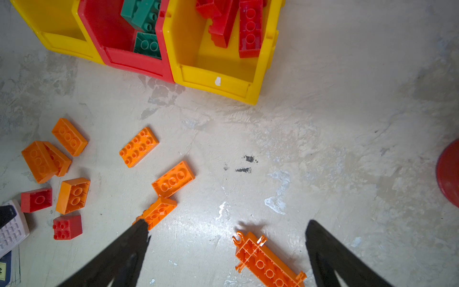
Q1. With a dark bar growing down from the image's top, would the orange brick near (177, 177) stay uncovered longer than the green brick near (145, 46)? Answer in JSON.
A1. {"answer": "yes"}

Q2. To centre the green brick near (145, 46), which direction would be counterproductive to pan, right or left? Answer in JSON.
A2. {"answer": "right"}

